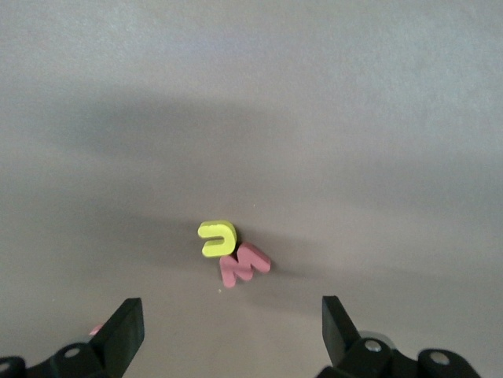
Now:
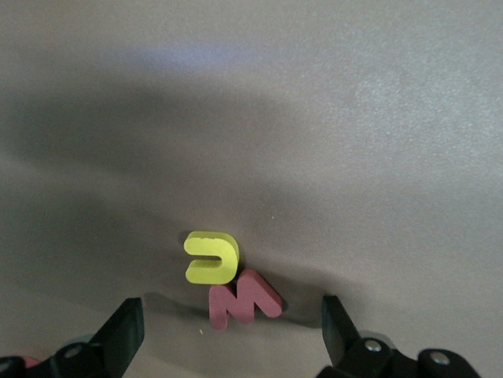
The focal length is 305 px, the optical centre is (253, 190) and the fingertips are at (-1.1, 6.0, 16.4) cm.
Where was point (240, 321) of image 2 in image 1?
[243, 278]
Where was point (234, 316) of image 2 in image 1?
[239, 275]
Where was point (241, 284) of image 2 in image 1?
[240, 253]
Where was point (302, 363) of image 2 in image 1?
[294, 305]
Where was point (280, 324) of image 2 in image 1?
[273, 277]
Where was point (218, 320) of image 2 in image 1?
[229, 279]
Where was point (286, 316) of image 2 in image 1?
[276, 271]
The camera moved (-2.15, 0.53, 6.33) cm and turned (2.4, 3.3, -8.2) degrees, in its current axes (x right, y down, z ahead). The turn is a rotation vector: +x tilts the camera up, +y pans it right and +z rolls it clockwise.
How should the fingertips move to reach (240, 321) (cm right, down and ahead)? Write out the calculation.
Same point in image 1: (243, 278)
Lens distortion: small
With the camera's turn undone = (243, 278) rotated by (-2.4, -3.3, 8.2) degrees = (212, 289)
Shift in y = 289 - 321 = -32 px
Pixels from centre = 289 - 190 = 99 px
Depth = (focal length * move down - pixels from centre * move ahead) / shift = (305 * 0.53 - 99 * 6.33) / (-32) = (161.65 - 626.67) / (-32) = -465.02 / (-32) = 14.5 cm
Right of the camera = (x - centre x) * depth / focal length = (240 - 253) * 14.5 / 305 = -0.6 cm
Down from the camera = (y - centre y) * depth / focal length = (321 - 190) * 14.5 / 305 = 6.2 cm
Offset = (right, down, depth) - fingertips = (-0.6, 6.2, 14.5) - (-1.1, 6.0, 16.4) = (0.5, 0.2, -1.9) cm
Between the fingers? yes
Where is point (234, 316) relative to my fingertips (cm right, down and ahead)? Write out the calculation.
Same point in image 1: (239, 275)
Lens distortion: small
With the camera's turn undone = (239, 275) rotated by (-2.4, -3.3, 8.2) degrees = (208, 285)
Shift in y = 285 - 316 = -31 px
Pixels from centre = 285 - 190 = 95 px
Depth = (focal length * move down - pixels from centre * move ahead) / shift = (305 * 0.53 - 95 * 6.33) / (-31) = (161.65 - 601.35) / (-31) = -439.7 / (-31) = 14.2 cm
Right of the camera = (x - centre x) * depth / focal length = (234 - 253) * 14.2 / 305 = -0.9 cm
Down from the camera = (y - centre y) * depth / focal length = (316 - 190) * 14.2 / 305 = 5.9 cm
Offset = (right, down, depth) - fingertips = (-0.9, 5.9, 14.2) - (-1.1, 6.0, 16.4) = (0.2, -0.1, -2.2) cm
Between the fingers? yes
